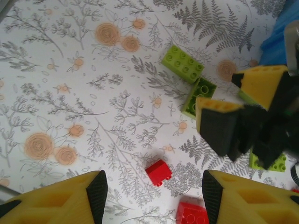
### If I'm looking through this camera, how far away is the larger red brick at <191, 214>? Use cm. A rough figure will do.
Maybe 27 centimeters.

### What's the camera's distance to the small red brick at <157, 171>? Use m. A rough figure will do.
Around 0.26 meters.

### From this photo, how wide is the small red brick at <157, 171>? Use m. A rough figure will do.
0.03 meters or so.

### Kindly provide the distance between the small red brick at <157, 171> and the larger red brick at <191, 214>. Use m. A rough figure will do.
Straight line: 0.08 meters.

